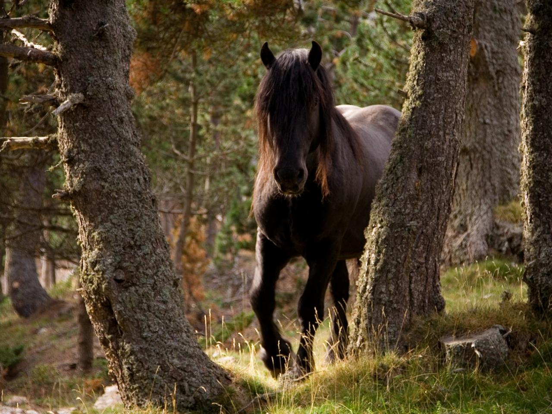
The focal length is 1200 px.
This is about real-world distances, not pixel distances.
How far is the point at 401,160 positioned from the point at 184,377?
2586mm

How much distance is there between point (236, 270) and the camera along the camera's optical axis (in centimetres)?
3862

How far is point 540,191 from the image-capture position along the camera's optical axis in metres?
9.93

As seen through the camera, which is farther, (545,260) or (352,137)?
(352,137)

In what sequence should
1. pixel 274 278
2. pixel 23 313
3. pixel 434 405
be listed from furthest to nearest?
pixel 23 313
pixel 274 278
pixel 434 405

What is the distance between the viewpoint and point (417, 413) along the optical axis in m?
7.79

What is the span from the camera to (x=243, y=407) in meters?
8.87

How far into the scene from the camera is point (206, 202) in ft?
105

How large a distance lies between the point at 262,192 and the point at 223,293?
25845 millimetres

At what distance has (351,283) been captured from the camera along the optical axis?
17875mm

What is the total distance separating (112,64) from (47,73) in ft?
30.1

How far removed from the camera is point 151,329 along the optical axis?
8602 millimetres

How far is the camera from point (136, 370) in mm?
8531

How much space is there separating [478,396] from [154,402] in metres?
2.27

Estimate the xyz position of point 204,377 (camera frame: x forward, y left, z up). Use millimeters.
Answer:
(8805, 529, -1256)

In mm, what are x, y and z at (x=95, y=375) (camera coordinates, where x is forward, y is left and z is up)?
(20609, 3104, -2911)

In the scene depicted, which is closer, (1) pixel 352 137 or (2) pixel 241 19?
(1) pixel 352 137

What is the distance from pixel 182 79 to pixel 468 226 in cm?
1257

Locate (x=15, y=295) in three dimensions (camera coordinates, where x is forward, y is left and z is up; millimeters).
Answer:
(35312, 7689, -2605)

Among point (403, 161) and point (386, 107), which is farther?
point (386, 107)

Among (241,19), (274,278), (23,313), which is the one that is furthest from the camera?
(23,313)

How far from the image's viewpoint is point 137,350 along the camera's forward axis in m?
8.52

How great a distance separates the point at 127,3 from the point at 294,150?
594 centimetres
